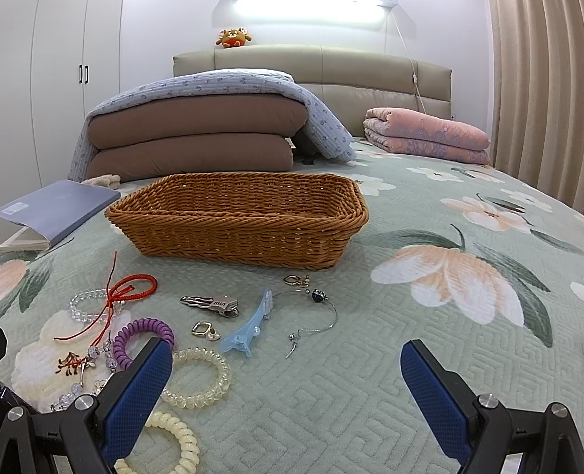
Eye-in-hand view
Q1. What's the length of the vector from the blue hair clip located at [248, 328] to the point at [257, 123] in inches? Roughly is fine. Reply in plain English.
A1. The real-world distance between the blue hair clip located at [248, 328] and the point at [257, 123] is approximately 25 inches.

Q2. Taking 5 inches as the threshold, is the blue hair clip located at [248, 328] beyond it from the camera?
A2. yes

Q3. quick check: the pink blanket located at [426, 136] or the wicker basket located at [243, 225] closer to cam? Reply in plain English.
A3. Weighing the pink blanket located at [426, 136] against the wicker basket located at [243, 225] for camera distance, the nearer is the wicker basket.

